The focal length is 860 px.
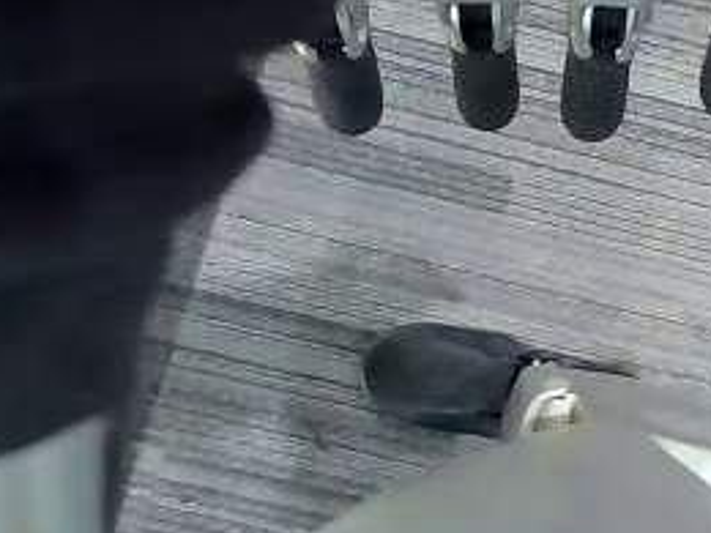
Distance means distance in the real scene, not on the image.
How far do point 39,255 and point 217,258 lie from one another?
1.783ft

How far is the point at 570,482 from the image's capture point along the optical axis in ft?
0.563

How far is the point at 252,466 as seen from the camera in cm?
58.0

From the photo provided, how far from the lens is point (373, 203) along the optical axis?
0.594 m

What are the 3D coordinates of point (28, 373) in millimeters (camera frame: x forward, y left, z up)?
(69, 23, -8)

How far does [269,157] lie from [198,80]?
1.794 feet

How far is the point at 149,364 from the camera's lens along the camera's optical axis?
59.4cm

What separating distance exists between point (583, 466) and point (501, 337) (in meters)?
0.383

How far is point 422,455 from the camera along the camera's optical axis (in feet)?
1.857

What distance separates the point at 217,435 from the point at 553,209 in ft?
0.875

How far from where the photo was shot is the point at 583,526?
0.151 metres

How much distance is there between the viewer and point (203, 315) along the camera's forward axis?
597 mm

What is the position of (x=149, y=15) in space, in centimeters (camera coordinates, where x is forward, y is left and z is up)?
(6.0, 1.3, 1.7)

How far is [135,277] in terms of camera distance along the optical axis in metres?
0.073

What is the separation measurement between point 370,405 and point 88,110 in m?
0.525

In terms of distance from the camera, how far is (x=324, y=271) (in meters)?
0.592

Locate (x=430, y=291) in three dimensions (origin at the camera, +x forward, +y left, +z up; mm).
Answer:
(579, -51, -16)
